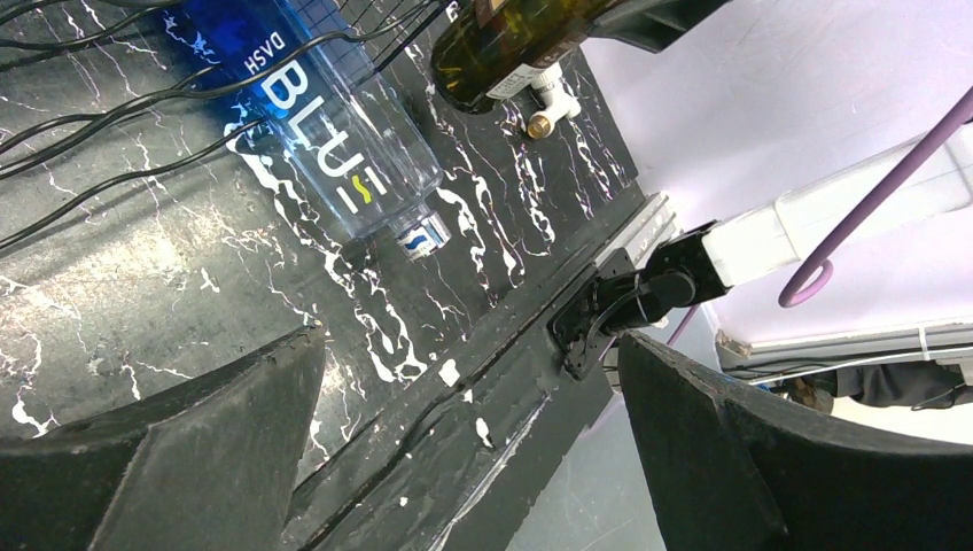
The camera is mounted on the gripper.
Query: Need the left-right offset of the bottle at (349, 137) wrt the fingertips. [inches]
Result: Left: 2.9in
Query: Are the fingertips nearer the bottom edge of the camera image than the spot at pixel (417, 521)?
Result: No
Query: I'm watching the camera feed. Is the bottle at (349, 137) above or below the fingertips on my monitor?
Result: Above
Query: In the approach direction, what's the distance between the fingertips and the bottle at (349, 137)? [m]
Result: 0.168m
